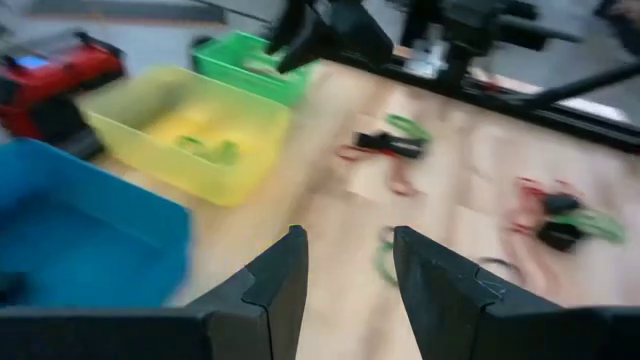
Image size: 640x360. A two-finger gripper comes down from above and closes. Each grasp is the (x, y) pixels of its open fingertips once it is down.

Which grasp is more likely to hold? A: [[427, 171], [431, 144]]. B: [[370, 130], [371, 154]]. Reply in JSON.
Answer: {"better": "B", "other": "slips"}

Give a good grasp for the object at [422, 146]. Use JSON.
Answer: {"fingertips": [[389, 157], [391, 132]]}

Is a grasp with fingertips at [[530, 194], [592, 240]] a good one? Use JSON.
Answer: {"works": true}

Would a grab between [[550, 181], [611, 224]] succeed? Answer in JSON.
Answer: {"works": false, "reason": "slips"}

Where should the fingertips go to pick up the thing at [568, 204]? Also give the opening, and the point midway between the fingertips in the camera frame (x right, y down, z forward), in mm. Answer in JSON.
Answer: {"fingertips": [[530, 194], [592, 241]], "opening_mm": 84, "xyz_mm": [296, 42, 401]}

